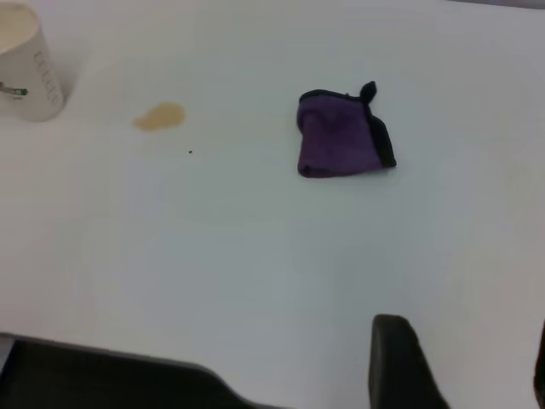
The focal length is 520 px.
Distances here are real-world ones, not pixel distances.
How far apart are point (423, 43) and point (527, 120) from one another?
0.17m

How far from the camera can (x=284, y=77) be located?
672 millimetres

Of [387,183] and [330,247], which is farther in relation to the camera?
[387,183]

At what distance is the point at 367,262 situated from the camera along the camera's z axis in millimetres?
528

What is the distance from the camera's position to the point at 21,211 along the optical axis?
56.7cm

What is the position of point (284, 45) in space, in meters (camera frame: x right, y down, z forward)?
(0.023, -0.221, 0.704)

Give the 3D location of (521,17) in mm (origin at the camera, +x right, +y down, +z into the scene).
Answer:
(354, -268, 729)

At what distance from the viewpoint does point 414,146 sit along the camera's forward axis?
60.8 centimetres

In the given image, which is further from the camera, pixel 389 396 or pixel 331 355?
pixel 331 355

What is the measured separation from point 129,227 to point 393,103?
351 mm

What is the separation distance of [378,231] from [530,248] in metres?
0.15

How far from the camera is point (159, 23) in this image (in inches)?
28.80

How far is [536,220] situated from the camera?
1.814 feet

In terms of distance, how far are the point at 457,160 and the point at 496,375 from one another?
9.53 inches

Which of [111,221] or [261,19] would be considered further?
[261,19]

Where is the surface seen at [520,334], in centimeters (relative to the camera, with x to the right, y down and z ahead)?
(23.5, 11.7, 48.7)

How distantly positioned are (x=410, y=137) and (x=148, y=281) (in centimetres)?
34.1

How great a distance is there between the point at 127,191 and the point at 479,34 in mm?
511

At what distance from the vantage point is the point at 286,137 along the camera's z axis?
2.030 feet

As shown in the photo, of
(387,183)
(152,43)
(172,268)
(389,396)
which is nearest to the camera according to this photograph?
(389,396)

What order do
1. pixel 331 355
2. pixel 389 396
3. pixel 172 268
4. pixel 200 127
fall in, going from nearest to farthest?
pixel 389 396 → pixel 331 355 → pixel 172 268 → pixel 200 127

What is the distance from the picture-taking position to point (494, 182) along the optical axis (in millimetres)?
579

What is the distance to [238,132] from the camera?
2.046 ft
